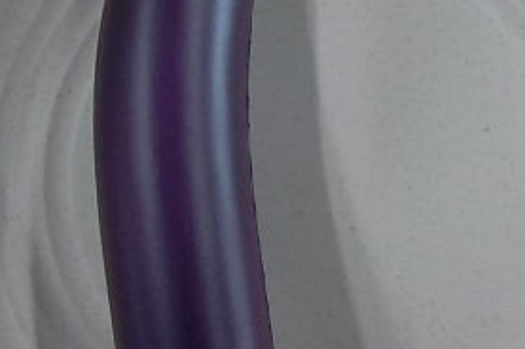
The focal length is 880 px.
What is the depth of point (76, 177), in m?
0.265
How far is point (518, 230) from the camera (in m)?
0.269
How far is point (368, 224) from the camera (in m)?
0.269
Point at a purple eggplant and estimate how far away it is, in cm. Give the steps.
Position in the image: (173, 160)
Endpoints: (98, 210), (253, 197)
Size in pixels = √((253 − 98)² + (210 − 197)²) = 156 px
Actual size ≈ 4.1 cm
Depth = focal length × actual size / size in pixels = 880 × 4.1 / 156 = 23.1 cm
